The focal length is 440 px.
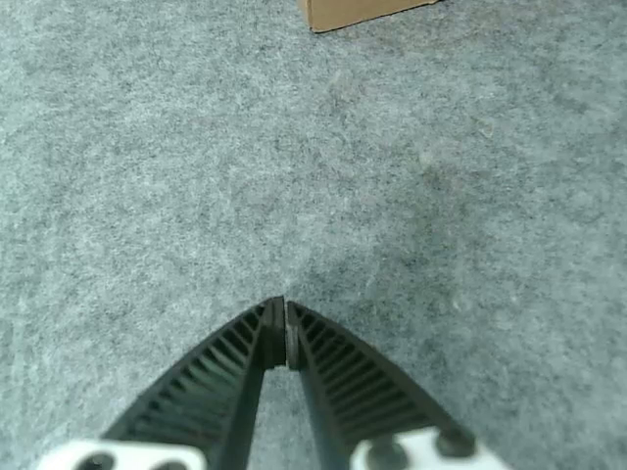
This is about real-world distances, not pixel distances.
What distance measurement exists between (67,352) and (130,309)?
0.027 m

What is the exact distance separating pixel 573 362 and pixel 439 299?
0.052 meters

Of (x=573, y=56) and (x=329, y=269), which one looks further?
(x=573, y=56)

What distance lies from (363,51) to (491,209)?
0.339 feet

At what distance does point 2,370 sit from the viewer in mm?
168

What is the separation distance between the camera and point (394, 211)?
18.8 cm

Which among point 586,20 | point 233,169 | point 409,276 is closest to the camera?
point 409,276

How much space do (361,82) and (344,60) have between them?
1.7 centimetres

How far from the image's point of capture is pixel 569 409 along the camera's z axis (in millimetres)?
156

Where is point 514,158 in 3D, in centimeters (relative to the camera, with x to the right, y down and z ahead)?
(9.0, -3.4, 19.6)

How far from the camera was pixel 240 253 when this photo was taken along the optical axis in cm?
18.3

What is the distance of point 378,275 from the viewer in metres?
0.177

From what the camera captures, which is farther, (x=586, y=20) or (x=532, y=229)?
(x=586, y=20)

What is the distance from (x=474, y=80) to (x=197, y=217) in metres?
0.147

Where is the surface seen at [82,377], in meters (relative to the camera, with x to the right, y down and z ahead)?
(-0.086, 0.053, 0.166)

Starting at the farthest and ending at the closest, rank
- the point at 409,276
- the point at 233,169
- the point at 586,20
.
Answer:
the point at 586,20
the point at 233,169
the point at 409,276

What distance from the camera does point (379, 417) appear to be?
3.30 inches

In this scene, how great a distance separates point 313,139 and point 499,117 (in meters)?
0.086

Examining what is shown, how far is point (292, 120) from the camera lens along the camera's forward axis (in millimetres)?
209

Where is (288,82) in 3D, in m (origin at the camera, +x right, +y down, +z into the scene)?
(-0.012, -0.075, 0.218)

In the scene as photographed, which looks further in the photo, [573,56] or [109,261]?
[573,56]

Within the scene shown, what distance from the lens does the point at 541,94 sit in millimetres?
210

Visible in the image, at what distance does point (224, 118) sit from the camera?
21.1 centimetres
